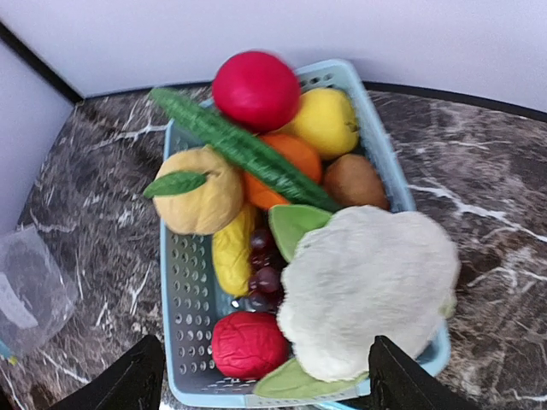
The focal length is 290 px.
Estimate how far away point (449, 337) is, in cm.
21.4
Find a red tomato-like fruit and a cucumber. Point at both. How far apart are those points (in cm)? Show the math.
Red tomato-like fruit: pixel (255, 87), depth ≈ 22.6 cm
Cucumber: pixel (240, 147), depth ≈ 22.2 cm
Offset across the image ≈ 5.2 cm
Depth offset = 22.6 - 22.2 = 0.4 cm
Total distance = √(offset across the image² + depth offset²) = √(5.2² + 0.4²) = 5.2 cm
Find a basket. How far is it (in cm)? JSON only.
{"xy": [194, 302], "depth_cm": 26.3}
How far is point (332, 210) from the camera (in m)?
0.219
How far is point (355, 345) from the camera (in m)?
0.132
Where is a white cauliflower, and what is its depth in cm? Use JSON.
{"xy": [369, 275], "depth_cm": 14.5}
